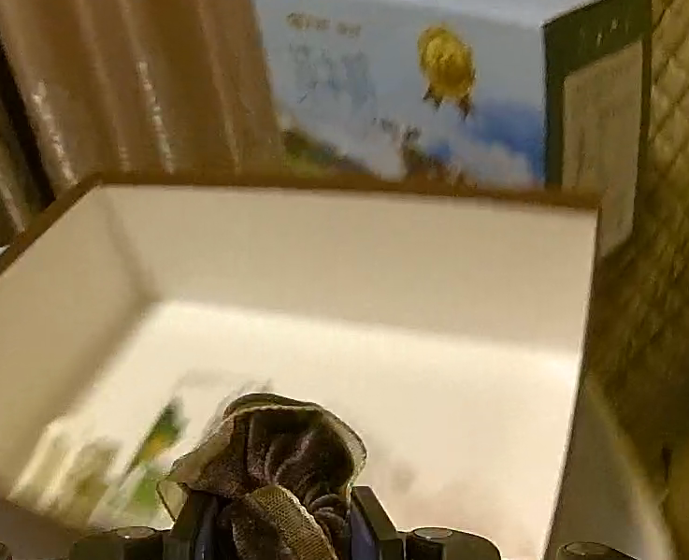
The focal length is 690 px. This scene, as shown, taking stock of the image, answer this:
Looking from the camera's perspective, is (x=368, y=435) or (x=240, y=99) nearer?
(x=368, y=435)

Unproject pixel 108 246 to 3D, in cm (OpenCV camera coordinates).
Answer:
(-17.3, -2.6, 49.6)

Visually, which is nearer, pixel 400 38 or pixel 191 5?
pixel 400 38

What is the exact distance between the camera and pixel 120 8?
1328 millimetres

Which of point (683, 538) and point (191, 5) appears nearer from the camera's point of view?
point (683, 538)

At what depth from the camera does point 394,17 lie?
41.9 centimetres

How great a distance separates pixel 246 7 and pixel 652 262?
3.330ft

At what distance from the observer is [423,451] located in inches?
15.22

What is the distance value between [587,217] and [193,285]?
28.9 centimetres

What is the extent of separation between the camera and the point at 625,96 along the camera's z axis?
1.358ft

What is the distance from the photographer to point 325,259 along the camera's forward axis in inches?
17.59

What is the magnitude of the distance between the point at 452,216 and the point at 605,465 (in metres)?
0.16

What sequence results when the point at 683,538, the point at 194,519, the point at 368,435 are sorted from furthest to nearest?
the point at 683,538 > the point at 368,435 > the point at 194,519

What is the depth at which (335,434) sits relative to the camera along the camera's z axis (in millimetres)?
137

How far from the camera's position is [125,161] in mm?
1582

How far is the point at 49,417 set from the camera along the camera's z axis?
1.456 feet

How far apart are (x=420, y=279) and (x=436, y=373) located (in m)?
0.06

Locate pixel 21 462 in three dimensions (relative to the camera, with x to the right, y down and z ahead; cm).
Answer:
(-21.2, 11.8, 41.5)

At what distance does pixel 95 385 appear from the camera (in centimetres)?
46.7

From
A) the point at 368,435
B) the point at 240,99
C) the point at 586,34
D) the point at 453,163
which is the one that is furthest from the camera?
the point at 240,99

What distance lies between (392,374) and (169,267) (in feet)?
0.61

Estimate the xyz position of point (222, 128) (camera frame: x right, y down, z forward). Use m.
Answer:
(-0.279, -0.354, 1.585)

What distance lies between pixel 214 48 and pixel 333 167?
103.3 cm
